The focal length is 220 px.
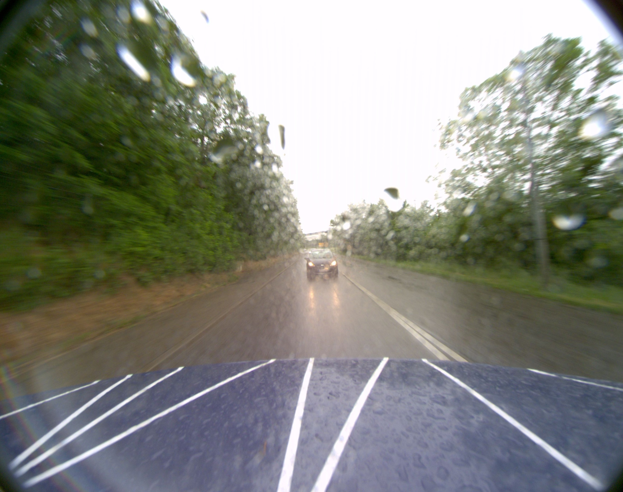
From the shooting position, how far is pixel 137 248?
6.08 m

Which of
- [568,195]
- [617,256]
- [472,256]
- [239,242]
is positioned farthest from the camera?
[239,242]

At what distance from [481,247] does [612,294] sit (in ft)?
25.7

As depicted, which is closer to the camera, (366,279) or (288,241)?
(366,279)

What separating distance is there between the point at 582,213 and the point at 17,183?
16.0 m

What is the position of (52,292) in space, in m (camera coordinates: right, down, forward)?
(-5.08, 0.85, 4.28)

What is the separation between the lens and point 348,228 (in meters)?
37.2

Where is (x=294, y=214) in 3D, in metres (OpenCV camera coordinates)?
(-3.11, -5.74, 37.19)

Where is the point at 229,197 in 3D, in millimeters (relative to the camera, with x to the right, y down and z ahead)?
(-6867, -4169, 18033)

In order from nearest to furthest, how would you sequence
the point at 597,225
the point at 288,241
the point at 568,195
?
the point at 597,225, the point at 568,195, the point at 288,241

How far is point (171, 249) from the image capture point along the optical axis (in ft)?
24.5

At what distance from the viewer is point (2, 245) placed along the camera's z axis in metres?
4.18

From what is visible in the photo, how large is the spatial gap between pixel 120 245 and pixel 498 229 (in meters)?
15.0

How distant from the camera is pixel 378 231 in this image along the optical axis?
24880mm

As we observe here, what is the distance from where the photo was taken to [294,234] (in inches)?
2152

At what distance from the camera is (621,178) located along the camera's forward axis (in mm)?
7019

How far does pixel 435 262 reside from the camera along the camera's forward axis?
14009mm

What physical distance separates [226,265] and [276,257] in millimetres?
16219

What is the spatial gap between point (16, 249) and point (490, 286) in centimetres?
1223

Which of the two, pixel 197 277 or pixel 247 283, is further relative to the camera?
pixel 247 283

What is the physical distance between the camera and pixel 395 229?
65.8 feet

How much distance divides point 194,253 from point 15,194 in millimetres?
4402
